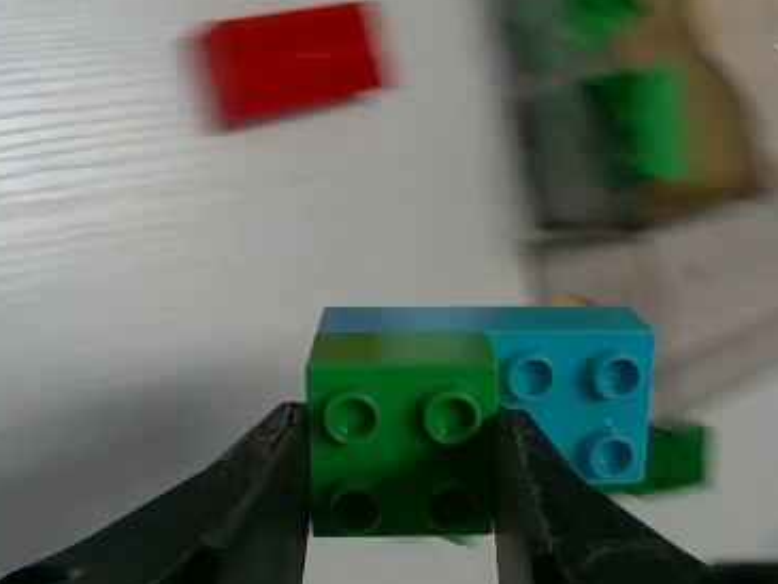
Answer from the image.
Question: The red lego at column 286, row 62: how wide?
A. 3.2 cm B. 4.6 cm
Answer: A.

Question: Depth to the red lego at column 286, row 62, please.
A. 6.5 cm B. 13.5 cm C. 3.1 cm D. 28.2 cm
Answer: D.

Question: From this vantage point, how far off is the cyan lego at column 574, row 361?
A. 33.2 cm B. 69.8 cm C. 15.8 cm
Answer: C.

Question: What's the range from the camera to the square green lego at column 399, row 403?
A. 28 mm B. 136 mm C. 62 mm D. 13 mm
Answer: B.

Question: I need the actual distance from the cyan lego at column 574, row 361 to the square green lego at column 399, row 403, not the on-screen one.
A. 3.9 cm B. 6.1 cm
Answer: A.

